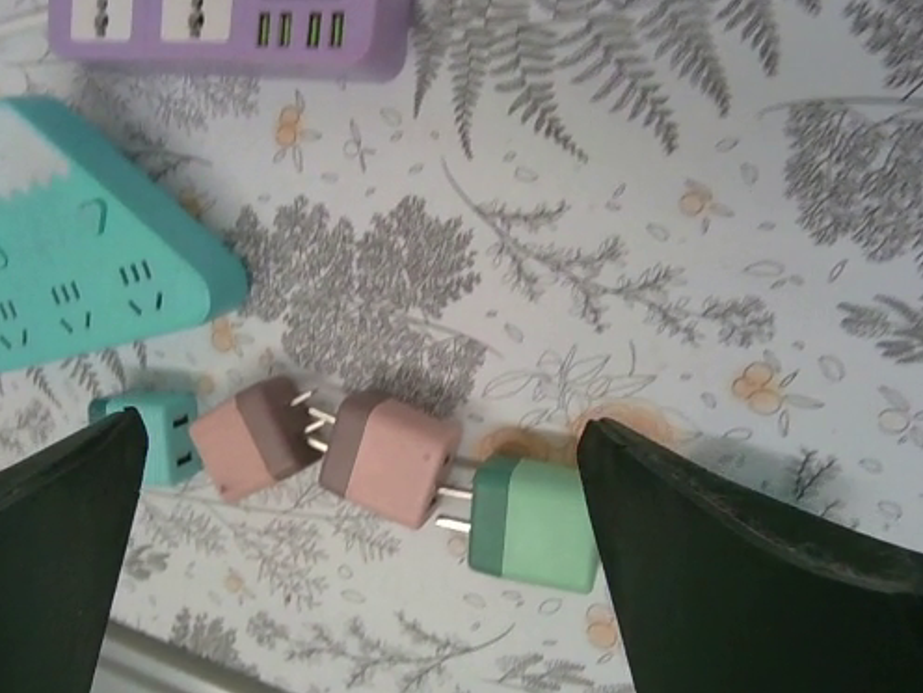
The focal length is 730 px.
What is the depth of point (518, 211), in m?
0.28
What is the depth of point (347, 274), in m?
0.31
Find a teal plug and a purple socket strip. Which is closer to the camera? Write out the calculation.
Teal plug: at (90, 259), depth ≈ 31.7 cm
Purple socket strip: at (309, 2), depth ≈ 26.8 cm
Comparison: 26.8 < 31.7
Closer: purple socket strip
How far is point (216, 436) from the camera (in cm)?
31.2
